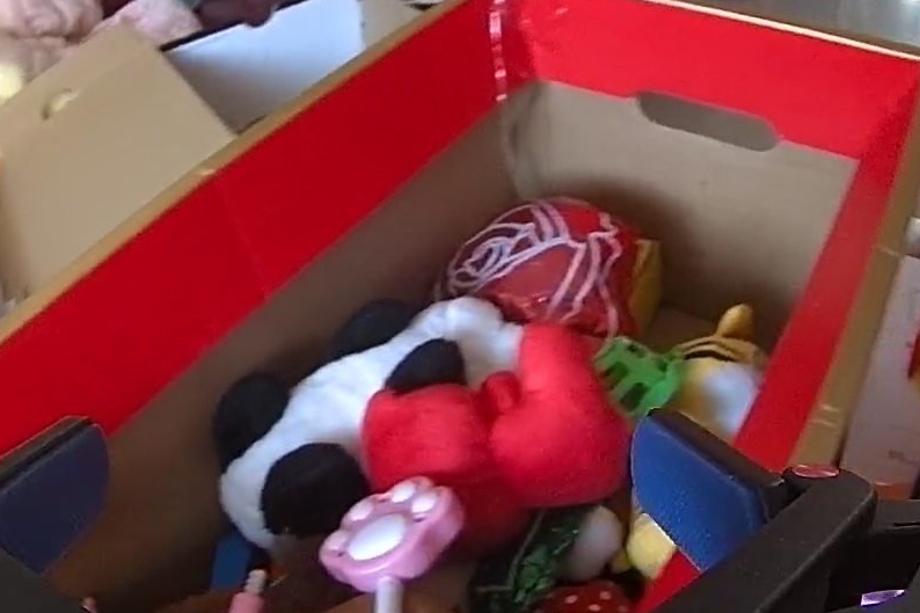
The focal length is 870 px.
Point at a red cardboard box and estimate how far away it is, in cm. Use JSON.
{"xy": [766, 147], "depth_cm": 44.3}
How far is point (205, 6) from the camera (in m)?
1.351
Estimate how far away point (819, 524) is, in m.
0.078
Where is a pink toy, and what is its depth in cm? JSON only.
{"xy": [393, 534], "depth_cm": 29.2}
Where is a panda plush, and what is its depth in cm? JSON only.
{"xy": [283, 440], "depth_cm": 36.7}
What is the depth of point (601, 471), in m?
0.325
